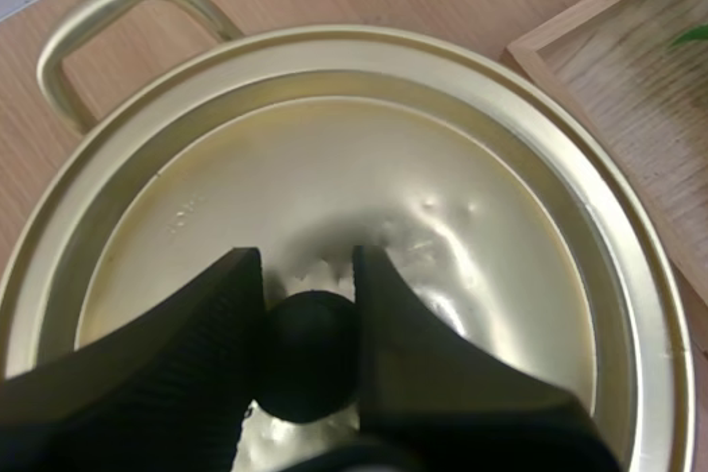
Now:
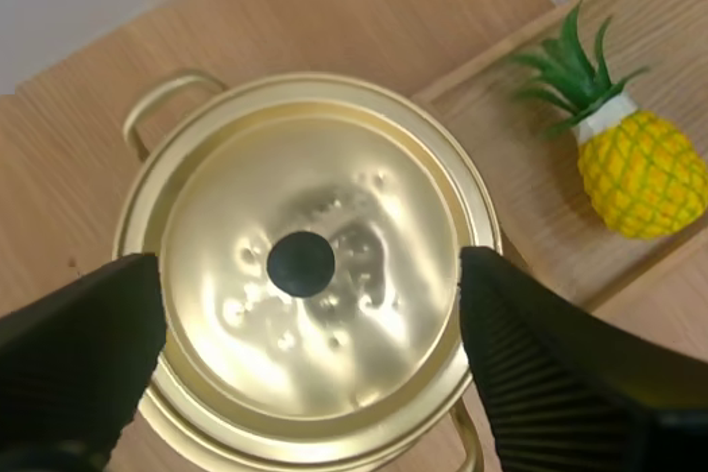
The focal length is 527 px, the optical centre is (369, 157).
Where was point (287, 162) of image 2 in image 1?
[315, 131]
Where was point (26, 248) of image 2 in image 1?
out of view
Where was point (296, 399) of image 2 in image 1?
out of view
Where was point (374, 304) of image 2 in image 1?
hidden
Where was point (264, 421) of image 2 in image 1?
out of view
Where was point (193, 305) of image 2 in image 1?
hidden
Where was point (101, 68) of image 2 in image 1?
hidden
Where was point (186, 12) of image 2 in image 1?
out of view
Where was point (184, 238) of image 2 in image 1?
[138, 257]
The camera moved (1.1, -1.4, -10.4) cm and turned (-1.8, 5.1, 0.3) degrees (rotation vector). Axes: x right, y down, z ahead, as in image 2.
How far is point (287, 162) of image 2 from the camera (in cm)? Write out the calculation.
Same point in image 1: (315, 131)
Lens distortion: small
Without the rotation = (315, 131) rotated by (1.8, -5.1, -0.3) degrees = (267, 114)
Parallax in y = 114 - 162 = -48 px
Pixels from centre = 114 - 157 = -43 px
Depth = (focal length * move down - pixels from centre * move ahead) / parallax = (527 * (-1.4) - (-43) * (-10.4)) / (-48) = (-737.8 - 447.2) / (-48) = -1185 / (-48) = 24.7 cm
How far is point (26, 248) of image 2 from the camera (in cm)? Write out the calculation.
Same point in image 1: out of view, so can't triangulate
Depth by eye ≈ 30.2 cm
